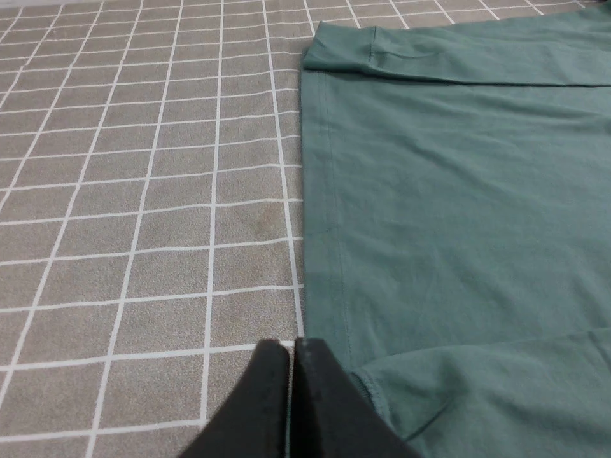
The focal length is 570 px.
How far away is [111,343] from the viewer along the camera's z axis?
28.5 centimetres

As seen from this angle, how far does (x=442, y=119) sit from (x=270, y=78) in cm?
16.2

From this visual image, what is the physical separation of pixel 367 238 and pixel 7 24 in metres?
0.528

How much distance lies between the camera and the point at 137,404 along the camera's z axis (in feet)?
0.844

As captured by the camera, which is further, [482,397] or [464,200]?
[464,200]

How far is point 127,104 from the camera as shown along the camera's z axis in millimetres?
485

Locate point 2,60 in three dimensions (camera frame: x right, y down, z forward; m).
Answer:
(-0.301, -0.168, 0.563)

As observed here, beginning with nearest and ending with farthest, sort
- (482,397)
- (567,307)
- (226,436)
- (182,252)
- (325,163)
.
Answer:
(226,436), (482,397), (567,307), (182,252), (325,163)

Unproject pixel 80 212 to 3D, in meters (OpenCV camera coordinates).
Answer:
(-0.147, -0.011, 0.370)

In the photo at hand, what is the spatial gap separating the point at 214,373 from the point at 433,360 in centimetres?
10.4

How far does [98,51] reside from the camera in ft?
1.881

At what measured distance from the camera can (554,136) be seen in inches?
16.45

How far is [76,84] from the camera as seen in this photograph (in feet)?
1.693

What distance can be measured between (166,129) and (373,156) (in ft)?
0.543

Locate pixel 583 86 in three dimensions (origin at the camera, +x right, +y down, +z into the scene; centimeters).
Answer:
(22.2, -11.4, 47.3)

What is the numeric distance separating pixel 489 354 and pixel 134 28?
0.514m

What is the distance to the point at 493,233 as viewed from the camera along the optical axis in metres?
0.344

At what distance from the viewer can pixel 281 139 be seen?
1.421 feet

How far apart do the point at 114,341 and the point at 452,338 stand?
6.63 inches

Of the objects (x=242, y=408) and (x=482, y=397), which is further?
(x=482, y=397)

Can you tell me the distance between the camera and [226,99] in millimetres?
488

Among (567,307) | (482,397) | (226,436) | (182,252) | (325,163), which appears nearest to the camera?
(226,436)

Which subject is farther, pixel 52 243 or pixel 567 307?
pixel 52 243
